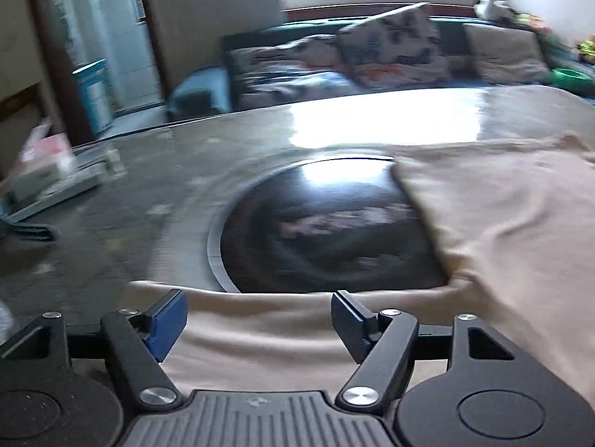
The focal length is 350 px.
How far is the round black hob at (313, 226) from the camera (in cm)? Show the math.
Actual size ≈ 18.3 cm
Endpoints: (210, 231), (421, 221)
Size in the image = √((421 − 210)² + (231 − 221)²) = 211 px
Depth = focal length × actual size ÷ size in the image = 350 × 18.3 ÷ 211 = 30.4 cm
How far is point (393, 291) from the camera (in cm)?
20.5
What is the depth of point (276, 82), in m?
1.711
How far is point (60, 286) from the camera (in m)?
0.271
